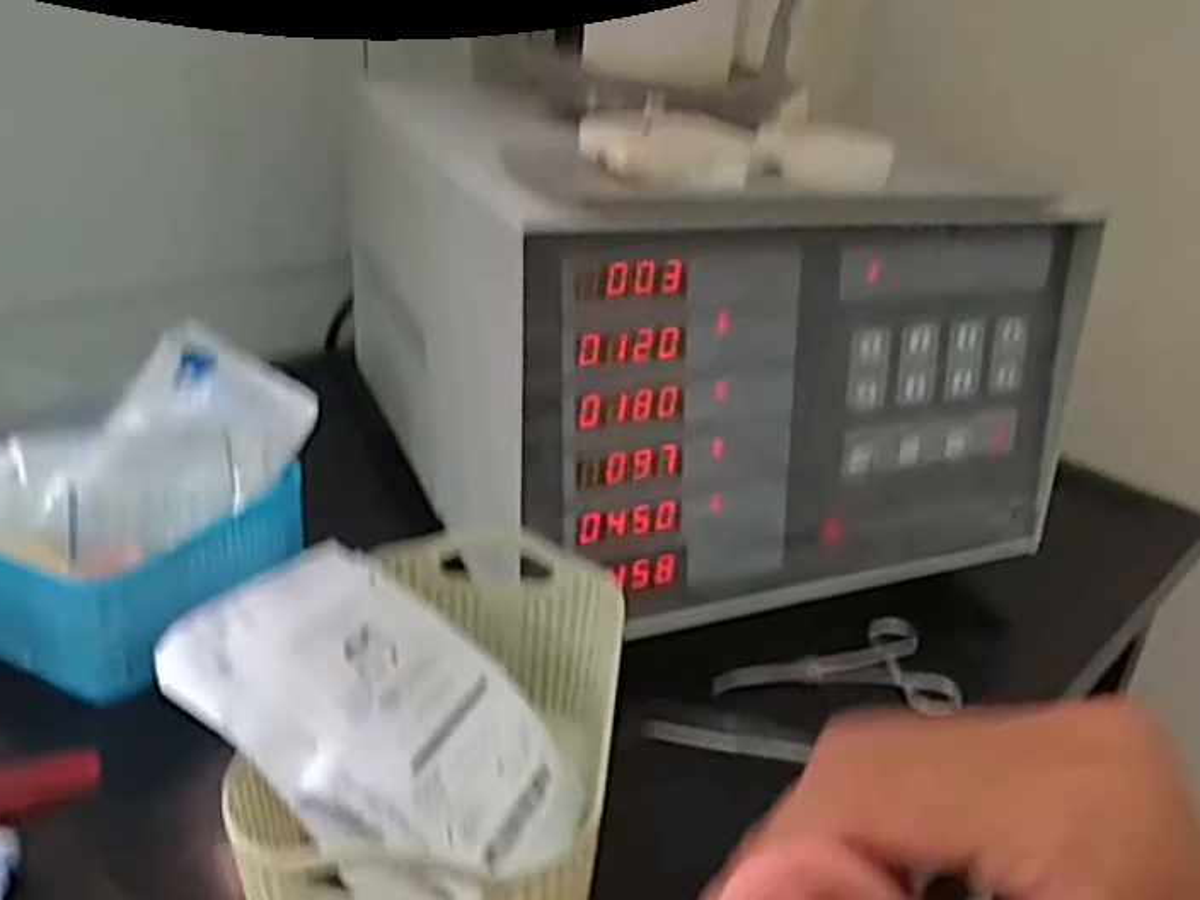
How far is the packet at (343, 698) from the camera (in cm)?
36.4
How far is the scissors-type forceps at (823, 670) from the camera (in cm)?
52.0
